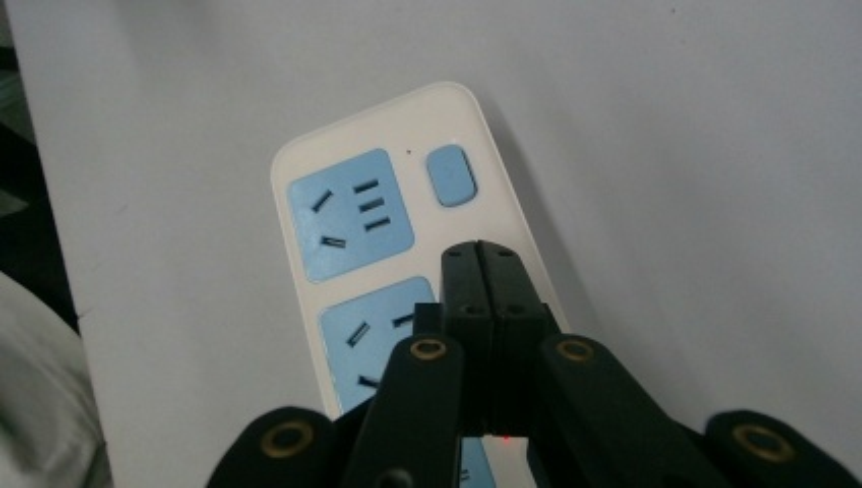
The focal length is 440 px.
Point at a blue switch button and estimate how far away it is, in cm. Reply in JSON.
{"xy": [452, 175], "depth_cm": 12.9}
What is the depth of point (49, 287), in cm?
29.9
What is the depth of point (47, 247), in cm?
31.3
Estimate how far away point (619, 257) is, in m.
0.144
